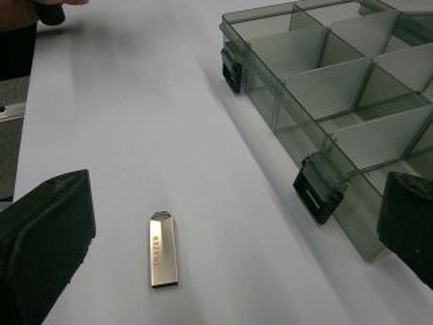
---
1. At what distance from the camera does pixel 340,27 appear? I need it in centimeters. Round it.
22
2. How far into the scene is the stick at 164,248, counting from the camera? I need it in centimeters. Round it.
15
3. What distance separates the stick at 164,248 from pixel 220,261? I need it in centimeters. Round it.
3
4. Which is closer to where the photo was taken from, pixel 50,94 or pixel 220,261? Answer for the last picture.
pixel 220,261
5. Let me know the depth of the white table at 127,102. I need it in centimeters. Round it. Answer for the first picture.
23
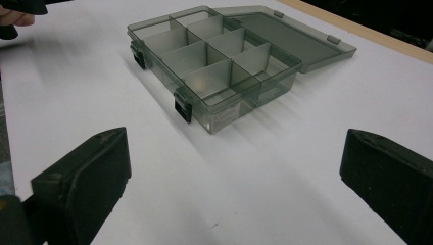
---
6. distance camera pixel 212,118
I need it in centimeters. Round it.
21
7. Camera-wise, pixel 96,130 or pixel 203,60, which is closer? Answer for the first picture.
pixel 96,130
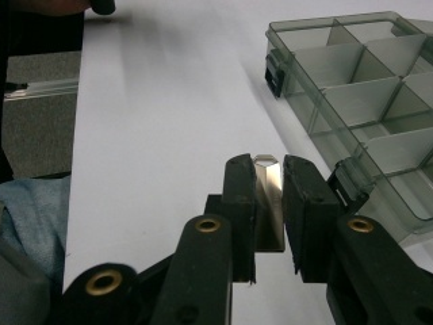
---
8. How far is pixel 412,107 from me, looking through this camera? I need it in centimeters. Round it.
19
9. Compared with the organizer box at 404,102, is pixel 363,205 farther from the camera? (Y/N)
N
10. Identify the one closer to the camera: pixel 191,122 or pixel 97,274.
pixel 97,274
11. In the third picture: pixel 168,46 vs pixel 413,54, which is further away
pixel 168,46
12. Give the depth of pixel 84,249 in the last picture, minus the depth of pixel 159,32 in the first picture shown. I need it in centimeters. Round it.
-13
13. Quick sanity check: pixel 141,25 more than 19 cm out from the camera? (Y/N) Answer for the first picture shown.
Y
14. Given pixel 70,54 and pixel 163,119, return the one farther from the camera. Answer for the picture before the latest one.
pixel 70,54
